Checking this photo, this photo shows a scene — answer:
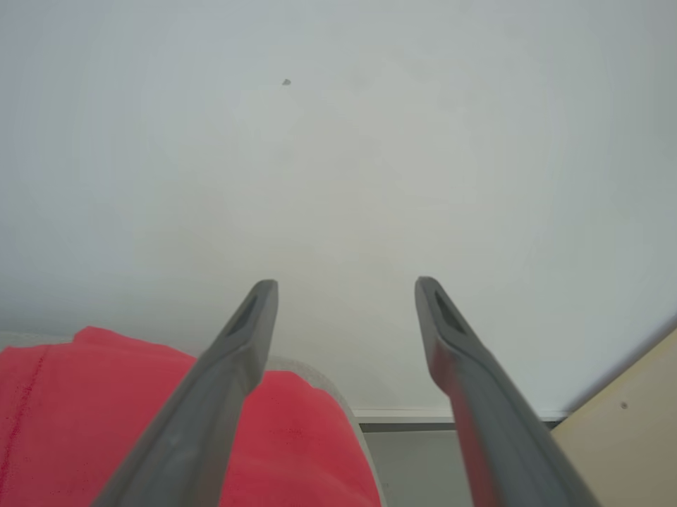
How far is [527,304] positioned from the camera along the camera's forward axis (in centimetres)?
51.9

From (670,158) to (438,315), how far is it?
524 mm

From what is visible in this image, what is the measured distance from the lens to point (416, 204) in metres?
0.395

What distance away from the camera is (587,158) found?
15.77 inches

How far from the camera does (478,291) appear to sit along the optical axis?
0.483 meters

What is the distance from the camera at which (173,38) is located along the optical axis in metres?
0.281

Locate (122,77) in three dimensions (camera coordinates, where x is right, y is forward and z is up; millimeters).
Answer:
(-169, 288, 138)

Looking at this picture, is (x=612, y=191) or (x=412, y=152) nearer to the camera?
(x=412, y=152)

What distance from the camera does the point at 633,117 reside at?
37.7 centimetres

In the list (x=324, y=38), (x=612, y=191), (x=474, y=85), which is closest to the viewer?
(x=324, y=38)

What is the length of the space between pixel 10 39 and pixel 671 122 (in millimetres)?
643

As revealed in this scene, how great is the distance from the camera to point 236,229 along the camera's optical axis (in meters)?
0.371

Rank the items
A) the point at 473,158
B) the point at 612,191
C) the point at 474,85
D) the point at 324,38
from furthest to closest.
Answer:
the point at 612,191
the point at 473,158
the point at 474,85
the point at 324,38

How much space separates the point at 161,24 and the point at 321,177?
17.1 centimetres

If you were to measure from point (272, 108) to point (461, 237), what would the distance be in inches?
10.33

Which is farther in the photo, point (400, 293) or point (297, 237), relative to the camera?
point (400, 293)

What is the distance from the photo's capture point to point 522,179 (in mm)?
401

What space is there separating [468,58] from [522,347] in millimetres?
474

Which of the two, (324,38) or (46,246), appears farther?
(46,246)

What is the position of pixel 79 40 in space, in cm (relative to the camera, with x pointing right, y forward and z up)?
(-19.1, 27.1, 15.8)

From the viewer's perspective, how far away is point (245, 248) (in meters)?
0.384

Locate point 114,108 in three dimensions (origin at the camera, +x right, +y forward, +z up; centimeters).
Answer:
(-18.1, 29.7, 11.8)

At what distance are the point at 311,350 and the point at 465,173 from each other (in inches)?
12.01
